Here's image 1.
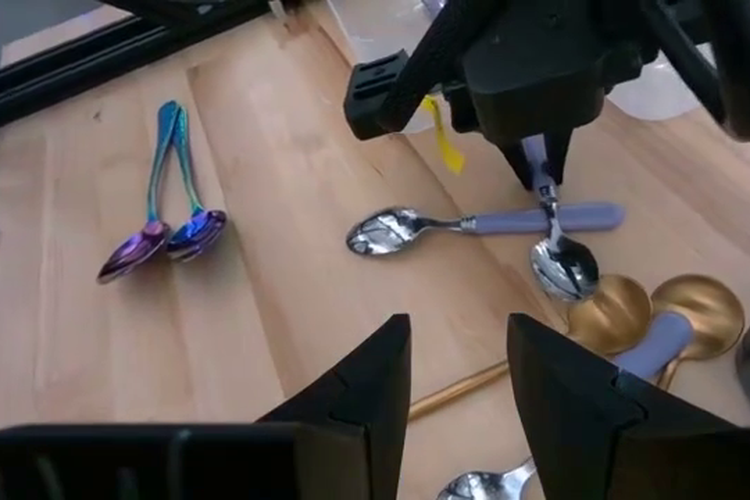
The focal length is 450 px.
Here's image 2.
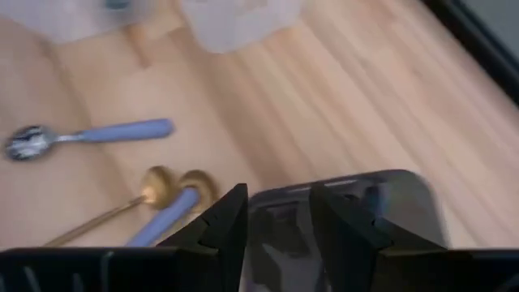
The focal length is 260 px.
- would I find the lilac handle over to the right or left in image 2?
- Left
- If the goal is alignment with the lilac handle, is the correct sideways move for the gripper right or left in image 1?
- Right
